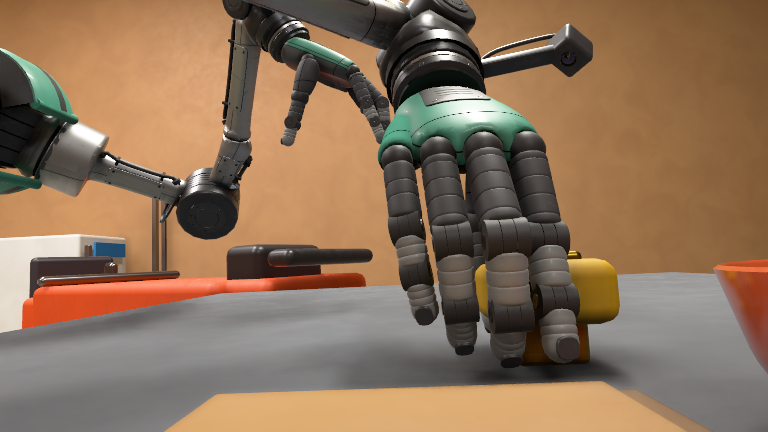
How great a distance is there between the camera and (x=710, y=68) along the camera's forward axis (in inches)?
187.21

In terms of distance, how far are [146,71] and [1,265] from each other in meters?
2.268

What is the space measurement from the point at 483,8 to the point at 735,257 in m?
3.466

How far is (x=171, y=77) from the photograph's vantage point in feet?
16.253

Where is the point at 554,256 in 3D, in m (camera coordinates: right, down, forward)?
(0.067, 0.016, 0.187)

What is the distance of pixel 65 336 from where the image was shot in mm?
399

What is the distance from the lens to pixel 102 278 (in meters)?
2.486

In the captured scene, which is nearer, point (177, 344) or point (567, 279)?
point (567, 279)

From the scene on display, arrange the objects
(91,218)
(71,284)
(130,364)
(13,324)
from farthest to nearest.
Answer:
(91,218)
(13,324)
(71,284)
(130,364)

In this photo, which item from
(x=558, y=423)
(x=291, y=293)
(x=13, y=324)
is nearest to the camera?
(x=558, y=423)

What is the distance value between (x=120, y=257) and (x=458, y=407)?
5289 millimetres

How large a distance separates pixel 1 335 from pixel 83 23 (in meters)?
5.827

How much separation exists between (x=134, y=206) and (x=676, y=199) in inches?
211.87

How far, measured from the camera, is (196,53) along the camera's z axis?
4.969m

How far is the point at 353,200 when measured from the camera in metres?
4.762

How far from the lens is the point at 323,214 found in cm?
475.9

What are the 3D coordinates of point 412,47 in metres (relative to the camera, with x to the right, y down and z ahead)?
(0.018, -0.109, 0.308)

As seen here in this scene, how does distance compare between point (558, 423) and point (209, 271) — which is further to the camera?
point (209, 271)

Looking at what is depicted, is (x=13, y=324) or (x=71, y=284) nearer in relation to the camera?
(x=71, y=284)

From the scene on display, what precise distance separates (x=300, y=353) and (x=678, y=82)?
18.261 ft

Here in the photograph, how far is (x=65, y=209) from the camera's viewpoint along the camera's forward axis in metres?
4.862

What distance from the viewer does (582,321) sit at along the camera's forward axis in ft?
0.658

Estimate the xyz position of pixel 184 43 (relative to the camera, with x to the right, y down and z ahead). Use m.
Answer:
(-2.084, -1.802, 4.984)
